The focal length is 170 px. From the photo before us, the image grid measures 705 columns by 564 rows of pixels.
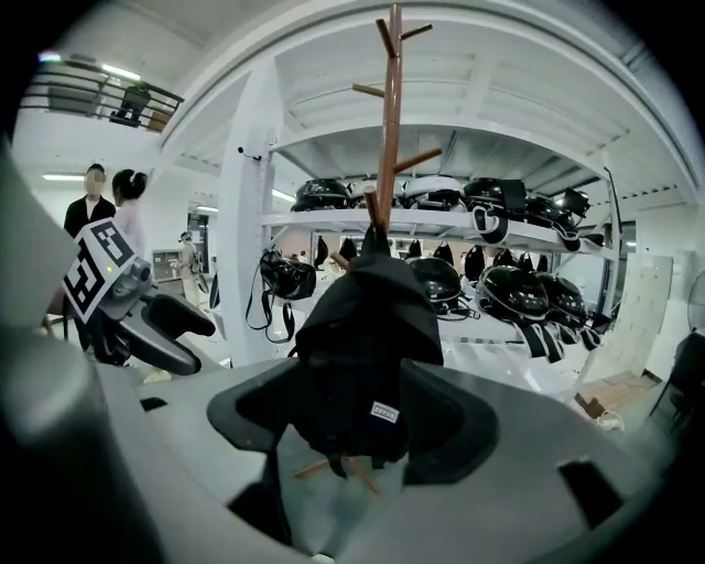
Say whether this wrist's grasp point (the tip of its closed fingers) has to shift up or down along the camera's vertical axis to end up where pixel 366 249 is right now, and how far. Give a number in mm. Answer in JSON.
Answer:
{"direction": "up", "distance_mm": 104}

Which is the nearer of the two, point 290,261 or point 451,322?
point 451,322

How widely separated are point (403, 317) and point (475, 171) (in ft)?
4.062

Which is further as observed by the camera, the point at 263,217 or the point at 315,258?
the point at 315,258

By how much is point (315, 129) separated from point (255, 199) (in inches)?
19.29

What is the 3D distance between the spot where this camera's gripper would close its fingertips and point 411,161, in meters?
0.313

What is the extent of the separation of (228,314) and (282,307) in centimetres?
39.6

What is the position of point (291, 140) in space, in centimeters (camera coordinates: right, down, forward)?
(-31.9, -72.6, 69.3)

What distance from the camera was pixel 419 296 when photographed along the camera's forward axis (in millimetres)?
213

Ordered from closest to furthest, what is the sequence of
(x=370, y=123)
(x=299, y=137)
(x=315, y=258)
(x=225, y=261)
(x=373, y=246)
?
(x=373, y=246) → (x=370, y=123) → (x=299, y=137) → (x=225, y=261) → (x=315, y=258)

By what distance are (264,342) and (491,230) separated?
1.271 m

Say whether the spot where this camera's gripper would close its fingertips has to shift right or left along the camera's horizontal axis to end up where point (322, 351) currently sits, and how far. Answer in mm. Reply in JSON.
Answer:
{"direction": "left", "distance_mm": 43}

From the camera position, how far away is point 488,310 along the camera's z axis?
27.43 inches

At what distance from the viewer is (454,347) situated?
1.086m

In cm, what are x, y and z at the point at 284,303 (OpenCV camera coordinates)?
(-33.9, 12.2, 79.7)

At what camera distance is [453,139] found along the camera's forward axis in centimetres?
58.0

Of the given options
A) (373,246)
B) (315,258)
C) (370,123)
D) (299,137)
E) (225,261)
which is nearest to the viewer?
(373,246)

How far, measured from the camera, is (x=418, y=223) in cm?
58.8

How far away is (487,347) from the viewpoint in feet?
3.359

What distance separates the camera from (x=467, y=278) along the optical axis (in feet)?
3.465

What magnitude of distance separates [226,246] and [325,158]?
0.793 m

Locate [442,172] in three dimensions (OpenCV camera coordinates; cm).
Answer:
(62.0, -73.8, 95.4)

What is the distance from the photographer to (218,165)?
7.607 ft

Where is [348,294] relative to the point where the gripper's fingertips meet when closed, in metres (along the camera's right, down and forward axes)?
(0.001, -0.031, 0.131)

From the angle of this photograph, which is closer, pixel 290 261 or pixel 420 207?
pixel 420 207

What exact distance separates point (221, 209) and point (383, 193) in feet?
3.151

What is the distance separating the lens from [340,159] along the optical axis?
0.930 meters
